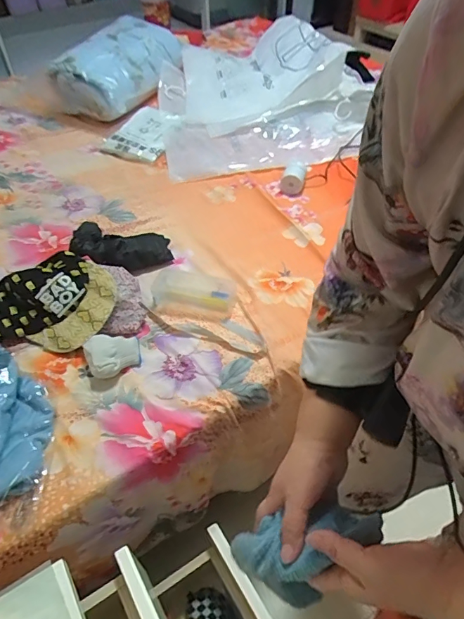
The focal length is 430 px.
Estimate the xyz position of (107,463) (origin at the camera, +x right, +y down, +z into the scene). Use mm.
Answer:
(-200, 247, 695)

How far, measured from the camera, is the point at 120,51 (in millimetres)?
1550

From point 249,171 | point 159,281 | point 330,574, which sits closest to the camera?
point 330,574

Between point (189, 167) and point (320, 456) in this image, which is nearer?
point (320, 456)

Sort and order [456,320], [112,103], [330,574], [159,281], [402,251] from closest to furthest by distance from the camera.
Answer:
[456,320], [402,251], [330,574], [159,281], [112,103]

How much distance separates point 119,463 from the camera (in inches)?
27.42

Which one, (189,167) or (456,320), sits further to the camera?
(189,167)

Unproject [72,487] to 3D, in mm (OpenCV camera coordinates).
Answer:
(-248, 275, 672)

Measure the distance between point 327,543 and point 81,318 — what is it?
0.629 metres

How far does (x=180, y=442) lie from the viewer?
2.381 ft

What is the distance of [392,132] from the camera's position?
256mm

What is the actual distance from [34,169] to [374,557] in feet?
4.438

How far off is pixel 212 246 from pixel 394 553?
85.0 cm

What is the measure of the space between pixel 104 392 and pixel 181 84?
1338 millimetres

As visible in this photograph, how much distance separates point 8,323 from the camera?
0.857 metres

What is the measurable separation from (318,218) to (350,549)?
0.892 metres

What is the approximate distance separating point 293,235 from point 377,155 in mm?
780

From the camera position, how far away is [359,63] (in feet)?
5.480

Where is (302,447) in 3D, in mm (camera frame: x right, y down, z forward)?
(67, 131, 412)

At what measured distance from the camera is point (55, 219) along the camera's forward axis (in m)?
1.149

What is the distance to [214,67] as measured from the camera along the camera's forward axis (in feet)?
5.610

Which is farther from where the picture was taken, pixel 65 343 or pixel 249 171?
pixel 249 171

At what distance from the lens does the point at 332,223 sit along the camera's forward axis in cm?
110.5
